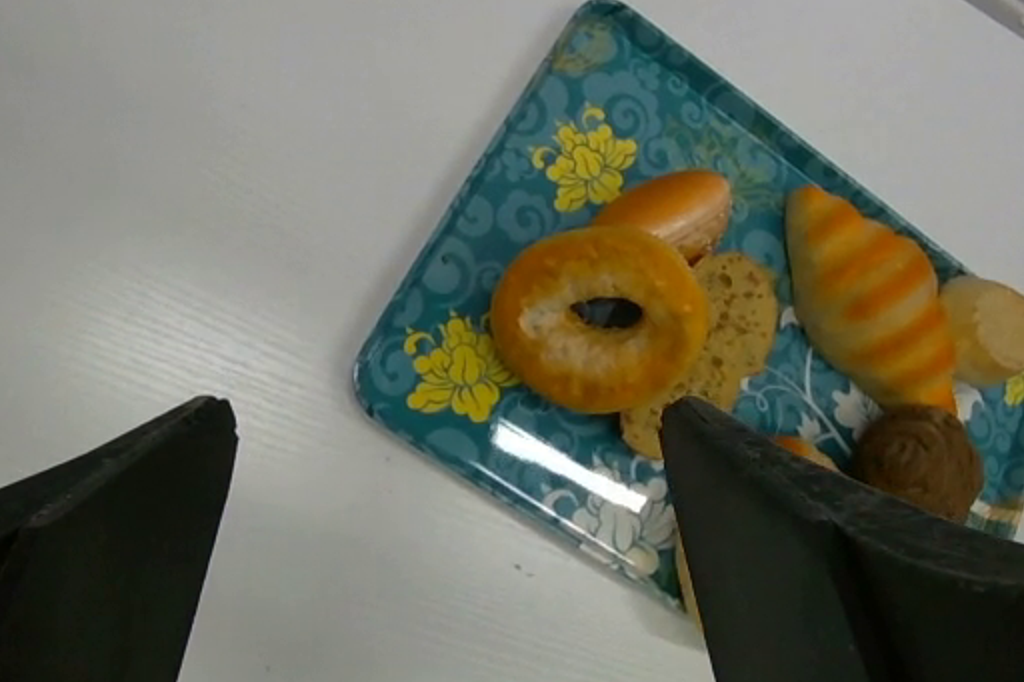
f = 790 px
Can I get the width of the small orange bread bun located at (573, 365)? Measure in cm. 9.4 cm
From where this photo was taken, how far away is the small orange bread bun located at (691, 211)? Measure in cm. 37.3 cm
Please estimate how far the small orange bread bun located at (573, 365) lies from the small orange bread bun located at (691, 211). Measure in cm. 9.5 cm
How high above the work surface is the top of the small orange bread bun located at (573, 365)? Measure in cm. 7.7 cm
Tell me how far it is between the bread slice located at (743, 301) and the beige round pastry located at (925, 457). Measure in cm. 11.6 cm
